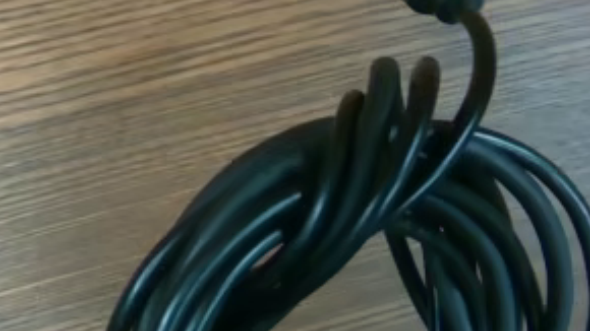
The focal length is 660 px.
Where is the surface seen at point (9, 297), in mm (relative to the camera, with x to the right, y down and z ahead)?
(-81, 38, 177)

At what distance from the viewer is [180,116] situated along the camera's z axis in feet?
0.626

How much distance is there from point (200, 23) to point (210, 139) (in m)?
0.034

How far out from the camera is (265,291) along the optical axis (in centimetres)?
10.3

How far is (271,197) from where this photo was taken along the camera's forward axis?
0.328ft

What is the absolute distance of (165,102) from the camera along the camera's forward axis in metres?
0.190

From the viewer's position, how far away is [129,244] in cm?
18.7

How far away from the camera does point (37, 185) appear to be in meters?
0.179

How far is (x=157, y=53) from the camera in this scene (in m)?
0.189

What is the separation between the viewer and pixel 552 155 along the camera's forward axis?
8.83 inches

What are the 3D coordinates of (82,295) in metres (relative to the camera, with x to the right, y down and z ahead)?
(-0.061, 0.038, 0.183)

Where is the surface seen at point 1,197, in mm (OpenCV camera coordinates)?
(-83, 9, 176)

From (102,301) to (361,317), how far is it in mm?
78

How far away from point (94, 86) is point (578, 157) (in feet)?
0.500

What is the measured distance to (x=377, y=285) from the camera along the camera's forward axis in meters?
0.208
